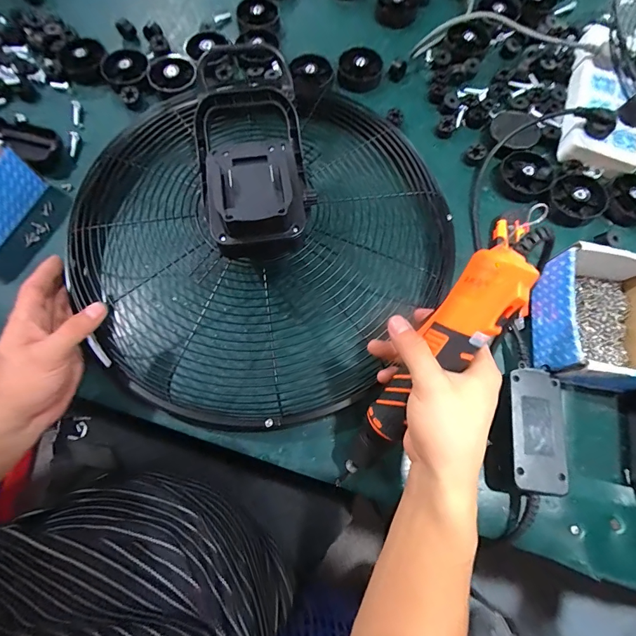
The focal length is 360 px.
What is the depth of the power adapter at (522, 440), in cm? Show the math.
Edges: (526, 368), (526, 492)
Physical span ≈ 12.9 cm
Apparent span = 492 − 368 = 124 px
Distance from the camera = focal length × physical span / apparent span = 360 × 12.9 / 124 = 37.5 cm
